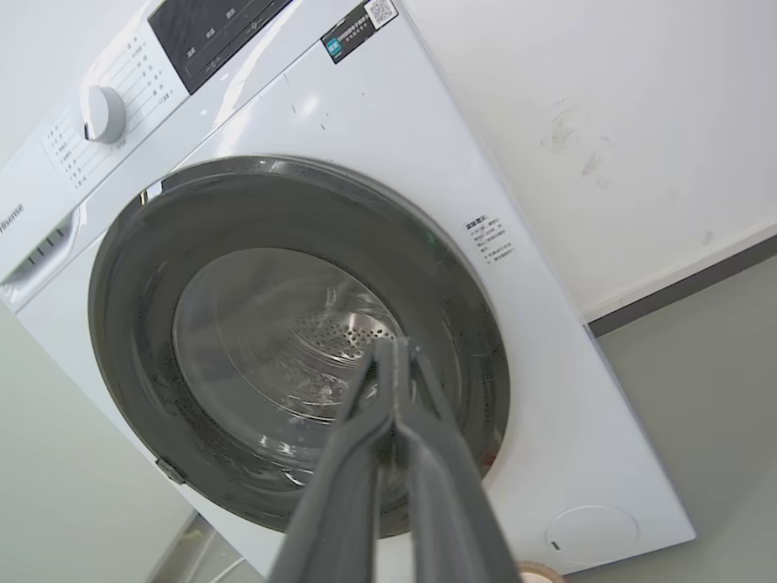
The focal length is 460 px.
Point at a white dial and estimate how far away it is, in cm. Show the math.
Pixel: (100, 104)
Endpoints: (98, 141), (105, 88)
Apparent span = sqrt((105 - 98)**2 + (141 - 88)**2) = 53 px
Physical span ~ 5.1 cm
Distance = focal length * physical span / apparent span = 460 * 5.1 / 53 = 44.3 cm
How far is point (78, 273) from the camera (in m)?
0.537
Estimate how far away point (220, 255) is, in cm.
48.3
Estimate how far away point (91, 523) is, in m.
1.191
